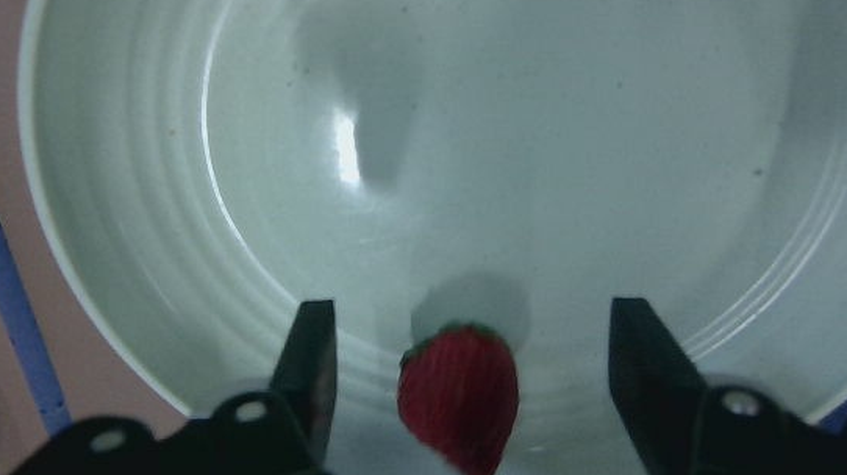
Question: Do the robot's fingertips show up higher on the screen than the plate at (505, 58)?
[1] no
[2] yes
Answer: 1

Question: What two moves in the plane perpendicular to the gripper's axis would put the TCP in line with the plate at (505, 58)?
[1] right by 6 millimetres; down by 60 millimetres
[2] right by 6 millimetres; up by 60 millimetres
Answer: 2

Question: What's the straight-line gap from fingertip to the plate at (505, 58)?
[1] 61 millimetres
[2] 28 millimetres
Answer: 1

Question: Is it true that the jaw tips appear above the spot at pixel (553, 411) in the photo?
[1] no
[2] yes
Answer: 2

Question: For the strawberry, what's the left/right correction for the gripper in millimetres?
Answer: left by 2 millimetres

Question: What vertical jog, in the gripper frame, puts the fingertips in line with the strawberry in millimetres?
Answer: down by 19 millimetres

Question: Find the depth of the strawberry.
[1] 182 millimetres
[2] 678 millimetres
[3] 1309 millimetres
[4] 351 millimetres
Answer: 1

